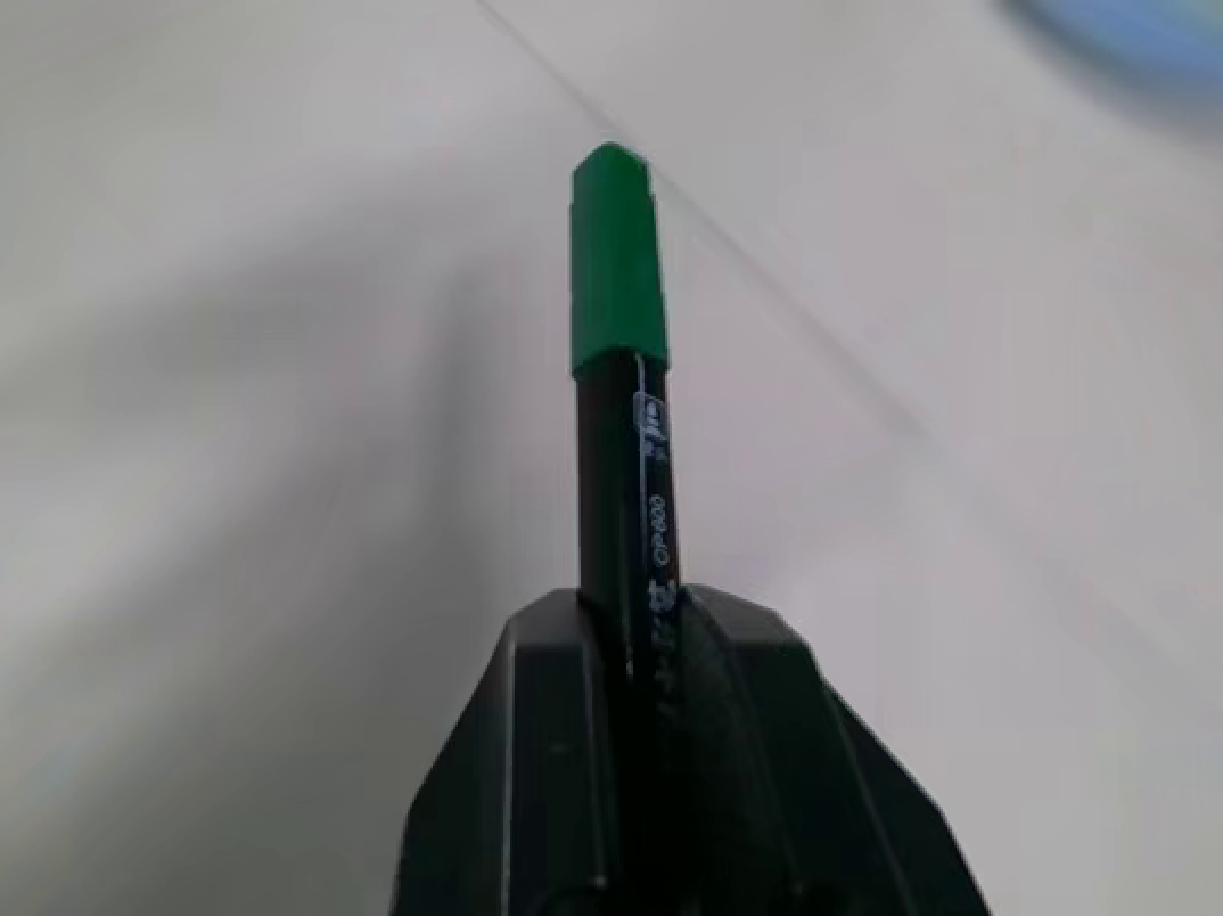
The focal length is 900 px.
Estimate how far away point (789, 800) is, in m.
0.06
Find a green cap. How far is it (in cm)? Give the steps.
Location: (618, 256)
Endpoints: (570, 262), (659, 256)
Size in the image = √((659 − 570)² + (262 − 256)²) = 89 px
True size ≈ 1.1 cm
Distance from the camera = focal length × true size / size in the image = 900 × 1.1 / 89 = 11.1 cm
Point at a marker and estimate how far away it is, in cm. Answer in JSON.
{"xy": [629, 513], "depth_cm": 9.3}
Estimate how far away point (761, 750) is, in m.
0.06
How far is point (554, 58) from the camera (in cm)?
25.4
